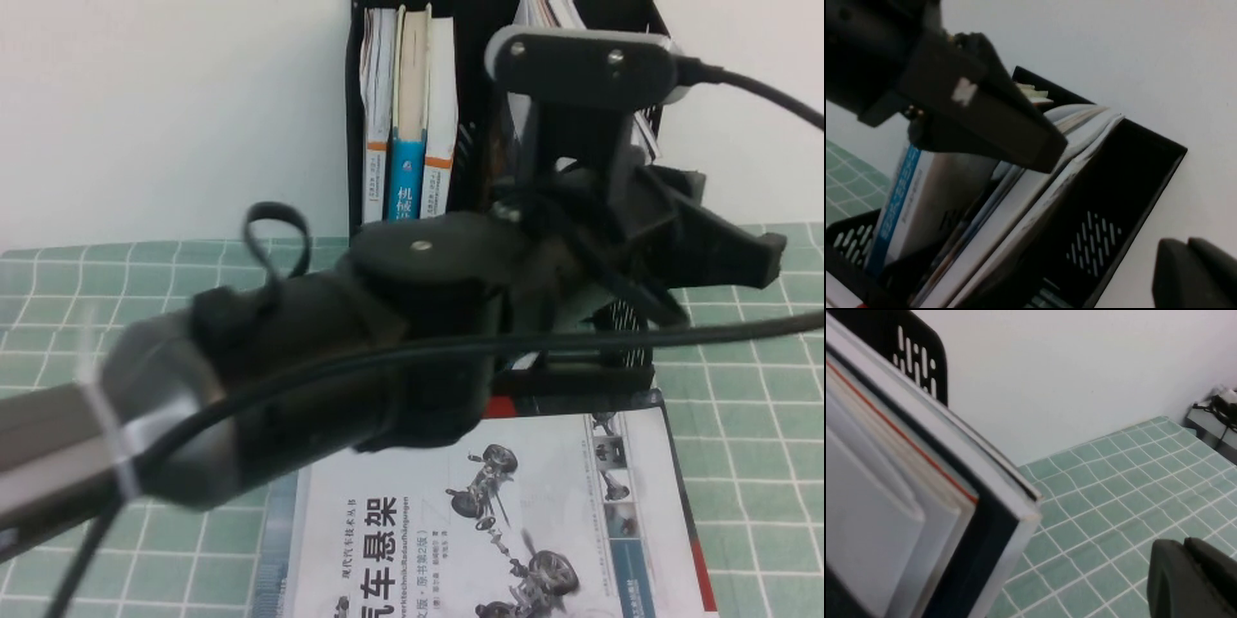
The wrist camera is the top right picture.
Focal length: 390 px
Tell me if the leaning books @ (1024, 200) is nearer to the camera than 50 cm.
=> Yes
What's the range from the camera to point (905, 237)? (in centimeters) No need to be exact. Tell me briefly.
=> Its depth is about 38 cm.
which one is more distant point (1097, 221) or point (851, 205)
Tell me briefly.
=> Point (851, 205) lies farther out.
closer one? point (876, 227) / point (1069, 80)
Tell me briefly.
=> Point (876, 227).
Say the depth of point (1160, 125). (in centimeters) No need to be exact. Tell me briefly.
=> About 44 cm.
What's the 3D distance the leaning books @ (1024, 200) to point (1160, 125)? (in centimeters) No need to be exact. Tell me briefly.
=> approx 24 cm
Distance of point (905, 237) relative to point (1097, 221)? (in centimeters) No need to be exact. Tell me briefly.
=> Around 24 cm.
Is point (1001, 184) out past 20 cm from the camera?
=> Yes
